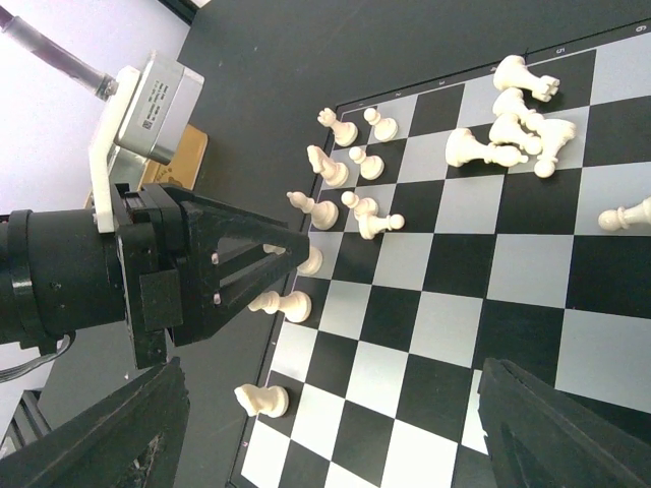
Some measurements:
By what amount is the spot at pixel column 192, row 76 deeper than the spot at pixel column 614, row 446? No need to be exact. That's about 4 inches.
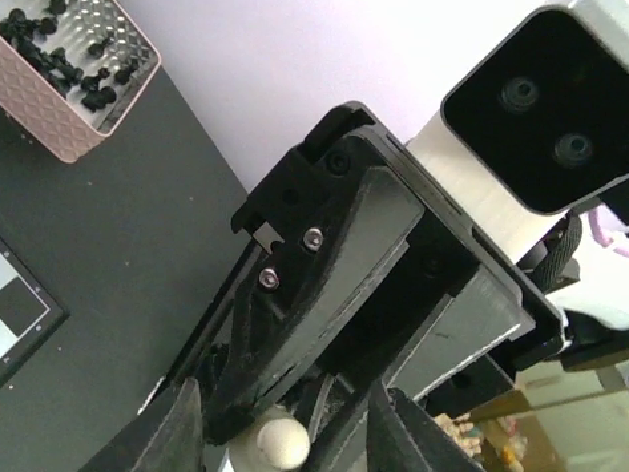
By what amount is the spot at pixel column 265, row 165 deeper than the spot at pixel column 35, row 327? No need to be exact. That's about 15 inches.
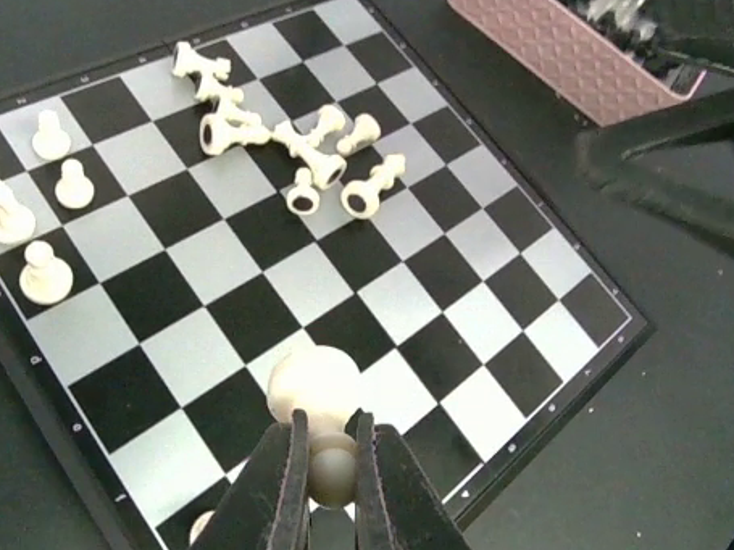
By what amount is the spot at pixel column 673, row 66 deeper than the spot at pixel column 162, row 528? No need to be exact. That's about 9 inches.
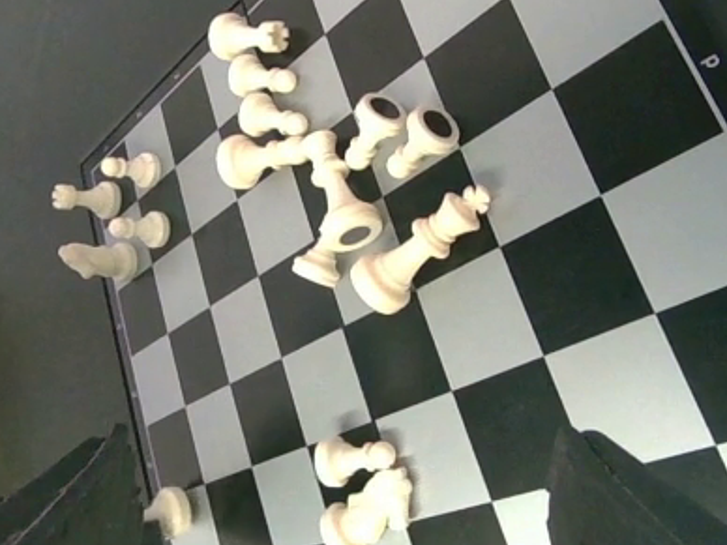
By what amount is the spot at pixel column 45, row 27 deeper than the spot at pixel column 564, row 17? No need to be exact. That's about 9 inches.
